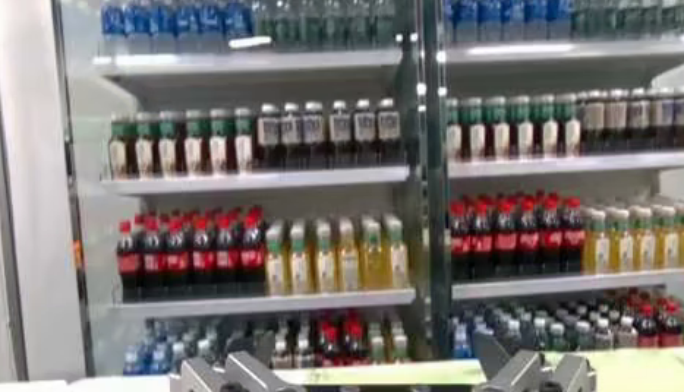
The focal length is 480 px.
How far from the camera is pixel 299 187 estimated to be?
5.562 ft

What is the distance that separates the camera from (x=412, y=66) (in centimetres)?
134.3

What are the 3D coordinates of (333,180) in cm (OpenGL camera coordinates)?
(-2.5, 4.3, -141.2)

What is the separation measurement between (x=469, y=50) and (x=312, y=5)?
0.481 meters

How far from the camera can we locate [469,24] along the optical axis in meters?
1.485

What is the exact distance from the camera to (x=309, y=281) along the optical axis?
1.413m

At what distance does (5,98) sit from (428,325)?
1.868m

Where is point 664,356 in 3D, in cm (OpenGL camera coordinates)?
(46.3, -23.0, -67.2)

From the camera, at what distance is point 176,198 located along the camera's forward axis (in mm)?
1695

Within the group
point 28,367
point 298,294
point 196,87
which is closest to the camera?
point 298,294

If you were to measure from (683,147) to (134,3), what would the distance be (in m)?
1.709

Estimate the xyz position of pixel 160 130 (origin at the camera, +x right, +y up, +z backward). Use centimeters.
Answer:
(-53.2, 18.9, -143.2)

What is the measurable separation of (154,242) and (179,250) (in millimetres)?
77

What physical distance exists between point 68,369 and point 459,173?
1789mm

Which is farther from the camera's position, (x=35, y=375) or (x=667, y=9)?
(x=35, y=375)

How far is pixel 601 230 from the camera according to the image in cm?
143.5

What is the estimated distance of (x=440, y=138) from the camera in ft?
4.342

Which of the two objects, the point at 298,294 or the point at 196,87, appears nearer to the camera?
the point at 298,294

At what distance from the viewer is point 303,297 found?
138.5 cm

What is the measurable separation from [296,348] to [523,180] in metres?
0.983

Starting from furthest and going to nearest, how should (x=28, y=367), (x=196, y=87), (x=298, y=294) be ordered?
(x=28, y=367), (x=196, y=87), (x=298, y=294)

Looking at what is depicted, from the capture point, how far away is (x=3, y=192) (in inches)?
76.15

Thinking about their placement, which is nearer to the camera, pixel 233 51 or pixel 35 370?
pixel 233 51
